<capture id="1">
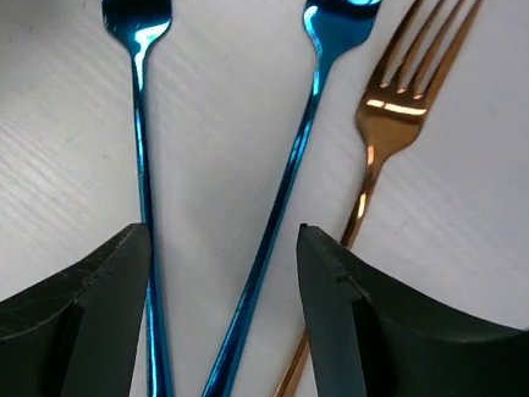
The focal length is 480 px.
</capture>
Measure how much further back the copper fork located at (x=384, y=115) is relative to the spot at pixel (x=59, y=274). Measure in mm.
69mm
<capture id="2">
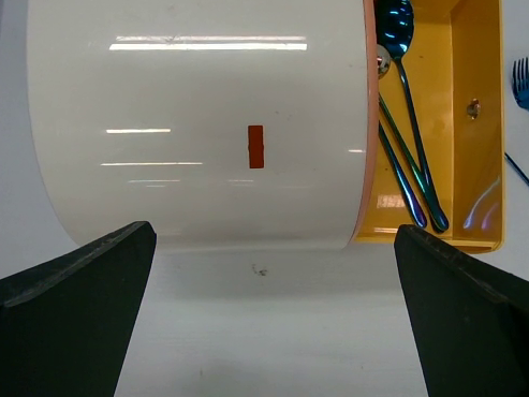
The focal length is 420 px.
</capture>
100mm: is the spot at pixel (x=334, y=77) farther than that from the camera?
yep
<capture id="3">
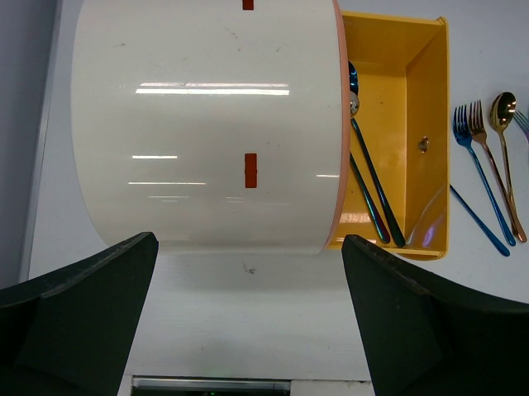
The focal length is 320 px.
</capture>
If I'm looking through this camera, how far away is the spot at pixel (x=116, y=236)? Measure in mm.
214mm
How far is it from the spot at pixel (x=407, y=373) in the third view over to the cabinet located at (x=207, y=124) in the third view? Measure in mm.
158mm
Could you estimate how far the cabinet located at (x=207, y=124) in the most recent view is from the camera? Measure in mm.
192mm
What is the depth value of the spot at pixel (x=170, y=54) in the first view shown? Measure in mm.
163mm
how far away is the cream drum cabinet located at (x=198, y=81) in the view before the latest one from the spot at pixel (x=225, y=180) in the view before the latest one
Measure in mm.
51mm
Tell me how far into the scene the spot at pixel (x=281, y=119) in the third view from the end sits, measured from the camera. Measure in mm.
169mm
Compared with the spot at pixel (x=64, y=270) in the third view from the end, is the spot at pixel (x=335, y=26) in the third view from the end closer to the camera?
nope
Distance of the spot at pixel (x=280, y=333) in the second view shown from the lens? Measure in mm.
433mm
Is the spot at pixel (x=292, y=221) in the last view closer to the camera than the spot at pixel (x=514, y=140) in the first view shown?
nope
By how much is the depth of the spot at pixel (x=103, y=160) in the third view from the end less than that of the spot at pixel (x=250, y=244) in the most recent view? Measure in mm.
63mm
